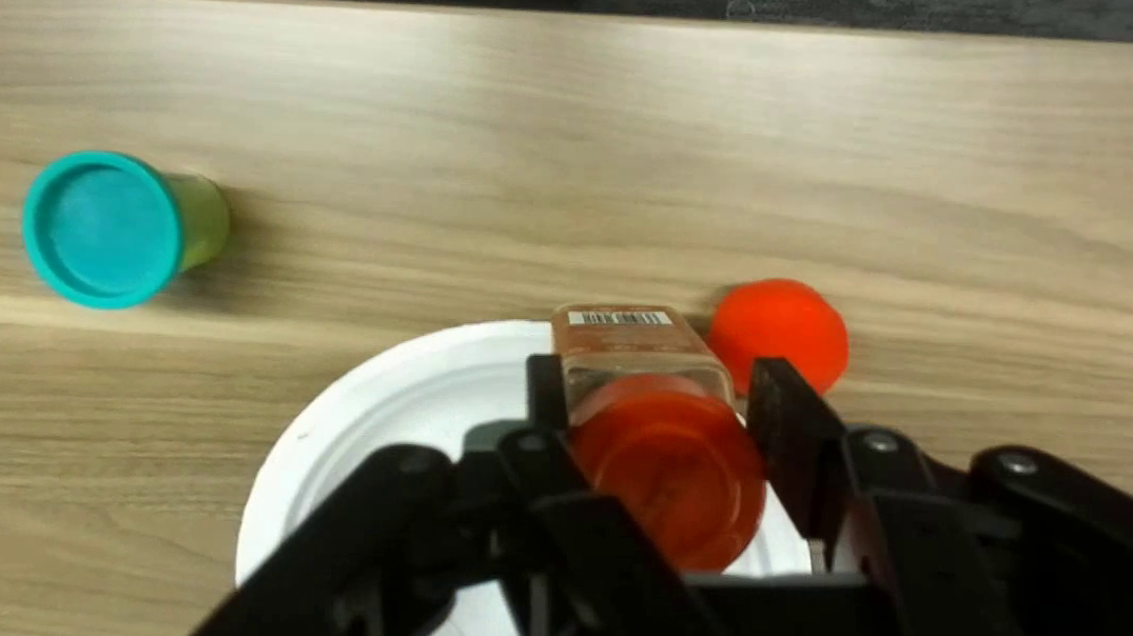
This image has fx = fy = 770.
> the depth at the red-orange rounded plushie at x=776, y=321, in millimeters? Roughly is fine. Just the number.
248
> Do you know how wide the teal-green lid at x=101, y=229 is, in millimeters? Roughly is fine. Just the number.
52
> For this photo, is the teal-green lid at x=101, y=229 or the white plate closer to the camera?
teal-green lid
